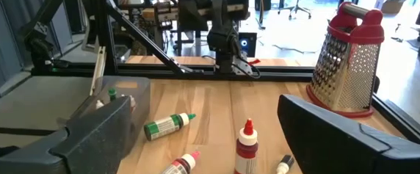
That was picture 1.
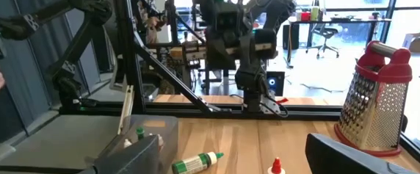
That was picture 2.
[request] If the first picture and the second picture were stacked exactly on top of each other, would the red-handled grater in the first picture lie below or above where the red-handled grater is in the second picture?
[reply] above
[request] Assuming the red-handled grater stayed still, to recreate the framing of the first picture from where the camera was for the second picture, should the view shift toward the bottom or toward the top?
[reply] toward the bottom
